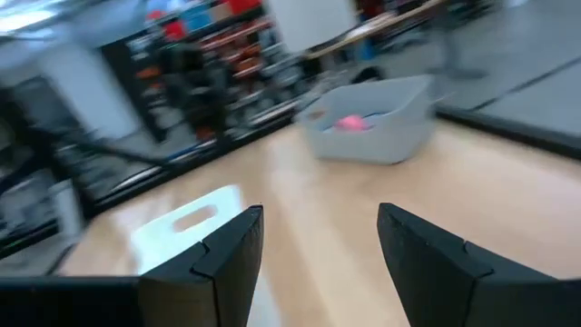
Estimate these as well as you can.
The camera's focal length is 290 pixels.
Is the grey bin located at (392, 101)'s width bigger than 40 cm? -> no
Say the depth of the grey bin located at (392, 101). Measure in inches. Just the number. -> 20.4
